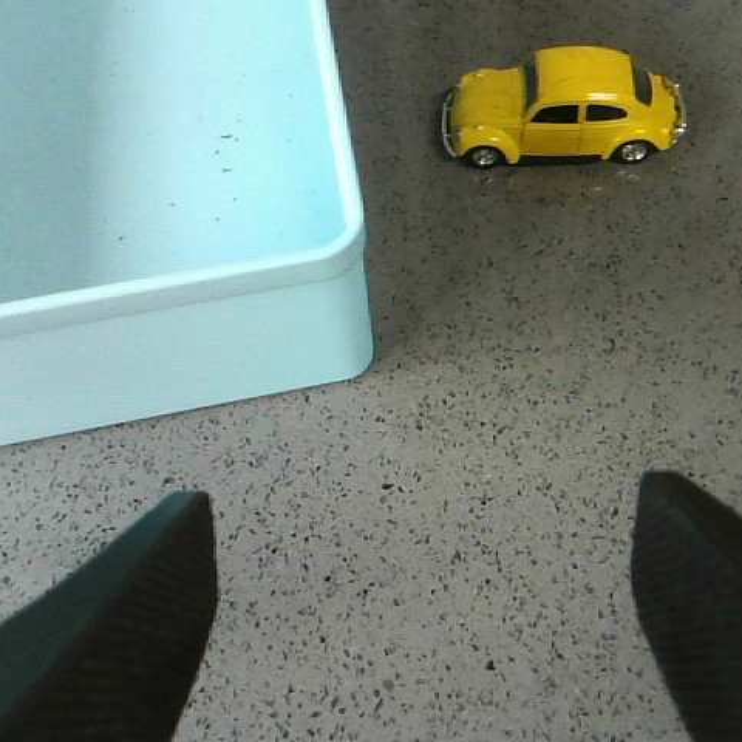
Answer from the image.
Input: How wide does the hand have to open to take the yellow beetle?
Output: 4.7 cm
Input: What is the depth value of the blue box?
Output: 35.1 cm
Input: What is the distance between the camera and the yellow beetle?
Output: 33.2 cm
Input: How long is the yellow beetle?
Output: 11.2 cm
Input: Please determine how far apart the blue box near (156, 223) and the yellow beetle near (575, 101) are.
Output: 19.8 cm
